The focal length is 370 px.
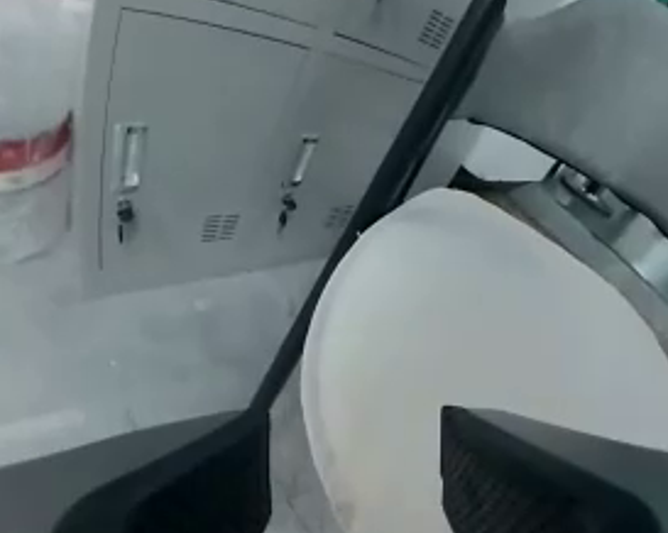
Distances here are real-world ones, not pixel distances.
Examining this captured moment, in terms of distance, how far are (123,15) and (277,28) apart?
0.198m

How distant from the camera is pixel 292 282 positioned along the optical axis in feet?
2.763

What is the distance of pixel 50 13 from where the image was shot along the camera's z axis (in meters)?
0.406

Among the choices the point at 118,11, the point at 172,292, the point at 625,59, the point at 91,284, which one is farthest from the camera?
the point at 172,292

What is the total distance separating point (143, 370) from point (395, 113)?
668 millimetres

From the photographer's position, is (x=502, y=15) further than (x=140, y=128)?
No

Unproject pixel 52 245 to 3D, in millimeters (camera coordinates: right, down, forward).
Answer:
(-556, -31, 642)

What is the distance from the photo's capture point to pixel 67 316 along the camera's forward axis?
1.941 feet

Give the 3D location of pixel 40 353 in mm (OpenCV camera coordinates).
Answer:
(-494, 154, 538)

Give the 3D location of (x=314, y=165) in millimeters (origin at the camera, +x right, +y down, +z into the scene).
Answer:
(-38, -191, 679)

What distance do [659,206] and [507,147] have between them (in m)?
0.780

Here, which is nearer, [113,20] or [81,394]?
[113,20]

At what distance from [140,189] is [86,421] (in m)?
0.374

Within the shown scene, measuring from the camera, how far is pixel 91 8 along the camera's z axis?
0.311 meters

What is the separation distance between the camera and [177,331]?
66.7 centimetres

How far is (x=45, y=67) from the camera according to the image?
0.436m

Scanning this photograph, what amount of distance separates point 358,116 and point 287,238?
304 mm

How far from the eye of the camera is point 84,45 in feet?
1.126

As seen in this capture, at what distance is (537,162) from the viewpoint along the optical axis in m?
1.306

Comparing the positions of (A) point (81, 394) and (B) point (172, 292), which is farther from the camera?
(B) point (172, 292)

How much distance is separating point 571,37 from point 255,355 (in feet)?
2.370

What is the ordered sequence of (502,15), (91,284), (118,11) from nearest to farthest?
(502,15), (118,11), (91,284)

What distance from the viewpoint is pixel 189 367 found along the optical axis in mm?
636
